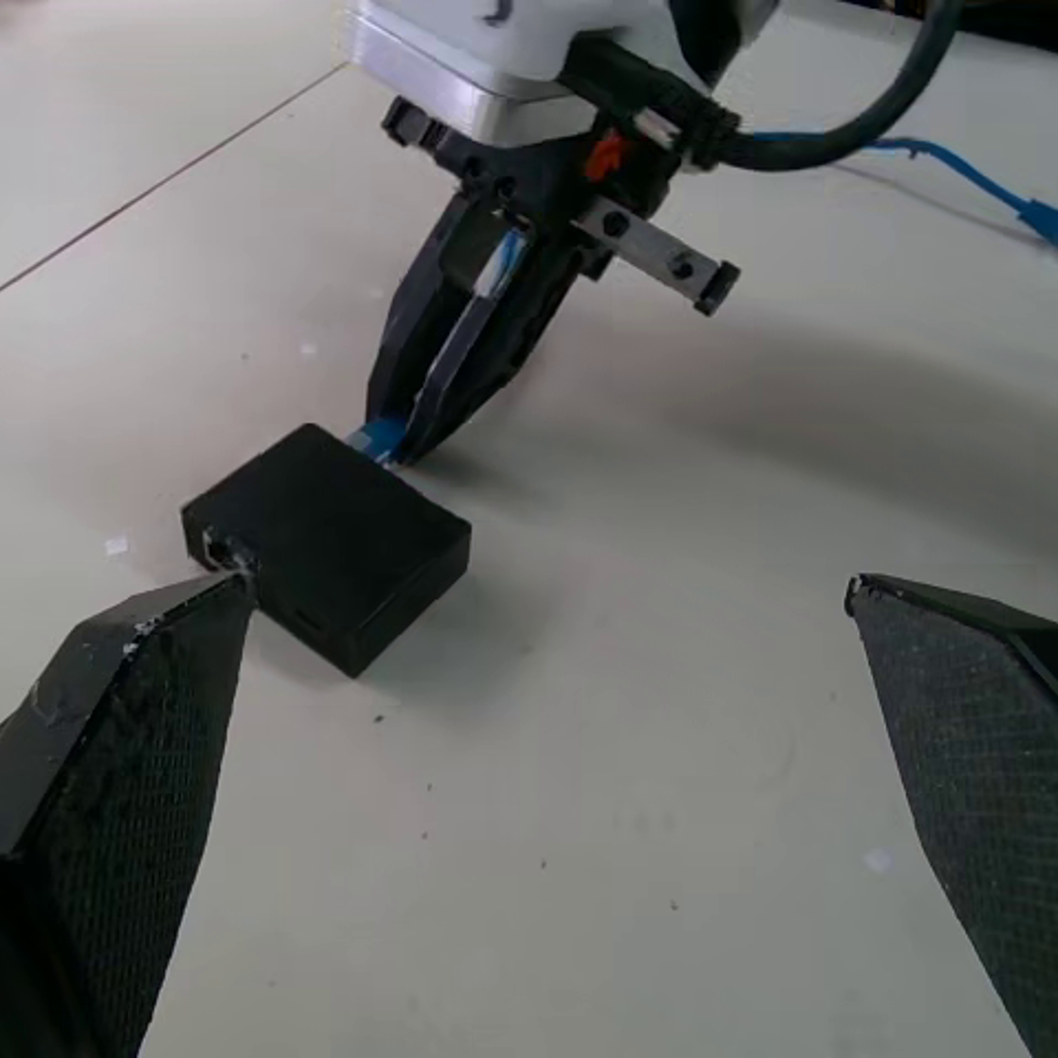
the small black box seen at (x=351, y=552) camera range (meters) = 0.203
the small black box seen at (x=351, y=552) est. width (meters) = 0.057
